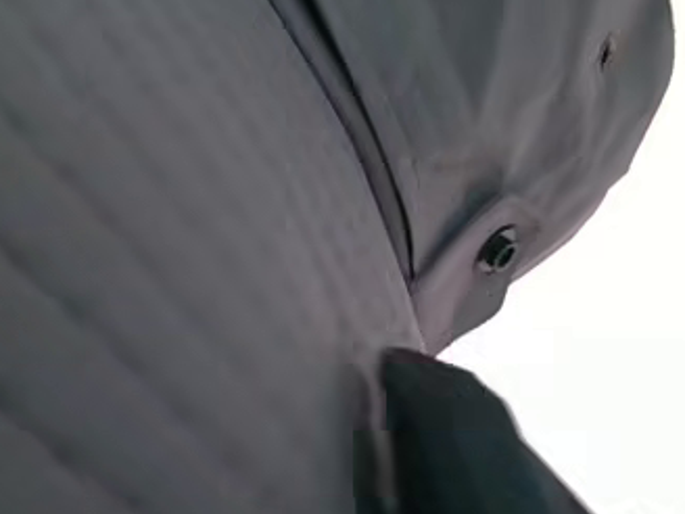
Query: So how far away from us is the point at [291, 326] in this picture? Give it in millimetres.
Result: 82 millimetres
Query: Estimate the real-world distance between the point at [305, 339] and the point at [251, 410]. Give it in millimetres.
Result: 13 millimetres
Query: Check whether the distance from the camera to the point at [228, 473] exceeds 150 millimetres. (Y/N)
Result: N
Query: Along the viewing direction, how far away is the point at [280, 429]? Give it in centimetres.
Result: 7.3 centimetres
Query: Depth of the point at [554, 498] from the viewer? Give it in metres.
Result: 0.070 metres
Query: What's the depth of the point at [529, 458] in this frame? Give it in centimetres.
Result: 7.4 centimetres
